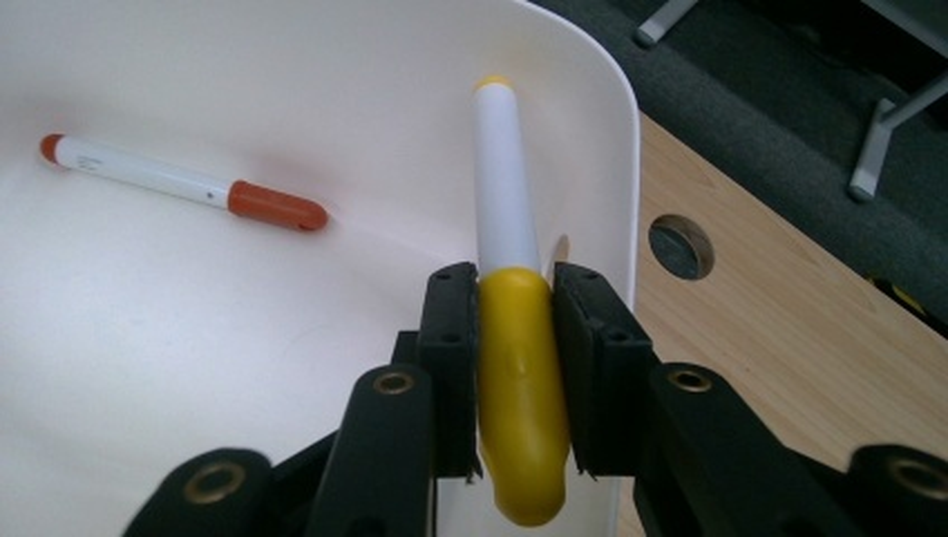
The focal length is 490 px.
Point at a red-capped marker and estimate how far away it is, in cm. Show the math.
Position in the image: (256, 202)
Edges: (41, 142), (325, 221)
Apparent size = sqrt((325 - 41)^2 + (221 - 142)^2) = 295 px
Real size ≈ 13.5 cm
Depth = focal length * real size / apparent size = 490 * 13.5 / 295 = 22.4 cm
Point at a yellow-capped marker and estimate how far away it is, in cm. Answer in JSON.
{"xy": [522, 417], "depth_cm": 8.4}
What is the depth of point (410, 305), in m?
0.254
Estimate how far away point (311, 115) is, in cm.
21.2
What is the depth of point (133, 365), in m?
0.210
